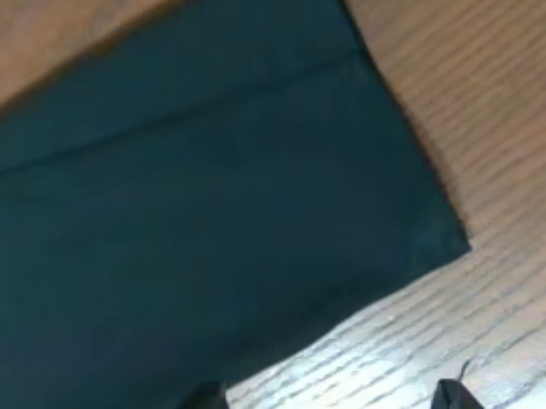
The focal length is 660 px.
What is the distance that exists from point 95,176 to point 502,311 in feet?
0.530

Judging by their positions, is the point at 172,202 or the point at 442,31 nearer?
the point at 442,31

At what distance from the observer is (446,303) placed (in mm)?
237

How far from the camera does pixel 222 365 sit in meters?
0.260

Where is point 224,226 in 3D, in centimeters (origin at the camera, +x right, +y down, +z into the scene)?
(-1.8, 0.8, 25.0)

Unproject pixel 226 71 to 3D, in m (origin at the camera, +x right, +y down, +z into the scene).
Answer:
(-0.016, -0.049, 0.241)

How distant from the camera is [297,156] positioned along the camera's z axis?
240mm

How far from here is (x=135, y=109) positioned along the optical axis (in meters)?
0.250

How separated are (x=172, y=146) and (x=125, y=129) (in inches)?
0.75

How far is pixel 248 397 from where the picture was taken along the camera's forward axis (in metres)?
0.260

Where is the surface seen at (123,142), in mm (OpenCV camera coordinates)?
(-56, -24, 253)

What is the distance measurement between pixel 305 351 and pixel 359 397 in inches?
1.08

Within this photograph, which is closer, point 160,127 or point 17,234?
point 160,127

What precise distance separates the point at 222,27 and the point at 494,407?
173mm

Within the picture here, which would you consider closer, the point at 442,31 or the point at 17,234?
the point at 442,31

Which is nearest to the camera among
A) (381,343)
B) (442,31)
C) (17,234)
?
(442,31)

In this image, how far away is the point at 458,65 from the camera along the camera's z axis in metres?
0.223

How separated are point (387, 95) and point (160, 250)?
0.344 ft

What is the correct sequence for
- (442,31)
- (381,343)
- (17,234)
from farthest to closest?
(17,234), (381,343), (442,31)

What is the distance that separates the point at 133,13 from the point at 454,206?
0.137 m

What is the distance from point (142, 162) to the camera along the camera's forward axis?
0.831ft

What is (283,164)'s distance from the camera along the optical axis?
0.792 ft

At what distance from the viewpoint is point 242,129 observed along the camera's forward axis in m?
0.243
